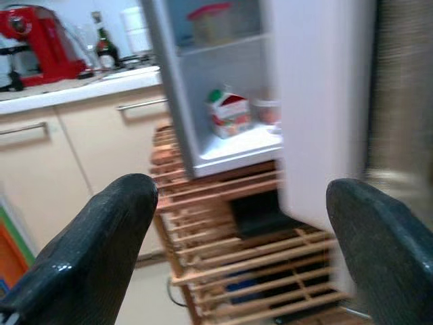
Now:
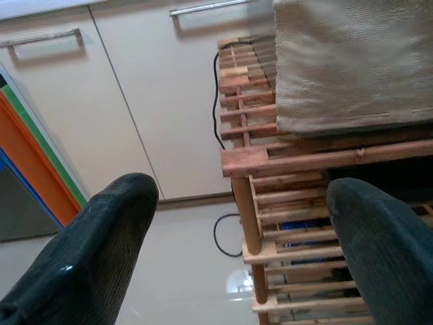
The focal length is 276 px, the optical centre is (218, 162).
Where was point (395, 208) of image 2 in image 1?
on the gripper
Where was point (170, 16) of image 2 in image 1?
[118, 110]
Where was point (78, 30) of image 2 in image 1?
[44, 123]
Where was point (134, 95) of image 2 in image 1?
[90, 169]
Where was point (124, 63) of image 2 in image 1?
[81, 145]
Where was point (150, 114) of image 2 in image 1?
[104, 183]
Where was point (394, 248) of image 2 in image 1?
on the gripper
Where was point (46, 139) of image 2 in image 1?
[7, 213]
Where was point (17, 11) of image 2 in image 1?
out of view
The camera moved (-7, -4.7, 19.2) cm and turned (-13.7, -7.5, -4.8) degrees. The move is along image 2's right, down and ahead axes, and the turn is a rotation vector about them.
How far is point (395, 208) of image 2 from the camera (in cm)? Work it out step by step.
In image 1: it moves with the camera, so can't triangulate
Depth by eye: about 7.1 cm
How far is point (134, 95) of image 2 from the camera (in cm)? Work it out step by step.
In image 1: (90, 169)
Lens distortion: small
Corrected for the turn = (90, 169) rotated by (13.7, 7.5, 4.8) degrees = (132, 94)
Disparity in x = 132 - 134 = -2 px, too small to triangulate
Depth by eye: about 77.3 cm
